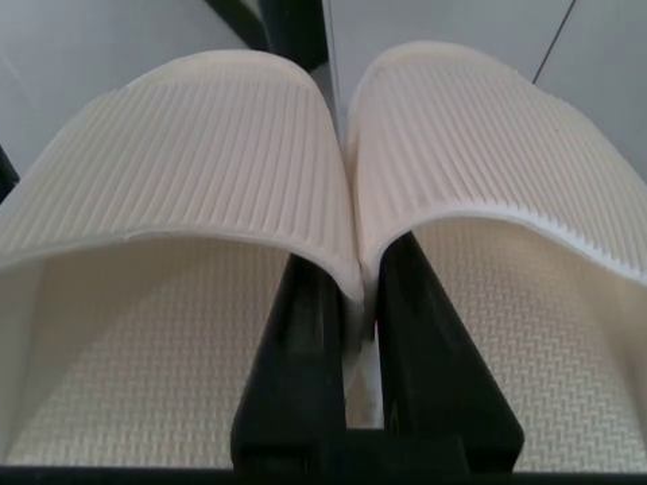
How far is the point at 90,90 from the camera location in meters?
1.07

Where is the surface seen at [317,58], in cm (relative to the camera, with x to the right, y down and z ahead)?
(-1.4, -38.2, 91.8)

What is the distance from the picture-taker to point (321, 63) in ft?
3.09

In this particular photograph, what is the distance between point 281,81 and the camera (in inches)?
6.06

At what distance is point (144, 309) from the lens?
0.14m

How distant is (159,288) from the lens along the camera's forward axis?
0.15 metres

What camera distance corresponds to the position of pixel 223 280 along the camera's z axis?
0.15 metres

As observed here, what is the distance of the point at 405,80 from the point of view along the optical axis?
155 mm

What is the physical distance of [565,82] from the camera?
342 millimetres

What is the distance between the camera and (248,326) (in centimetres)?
14.1
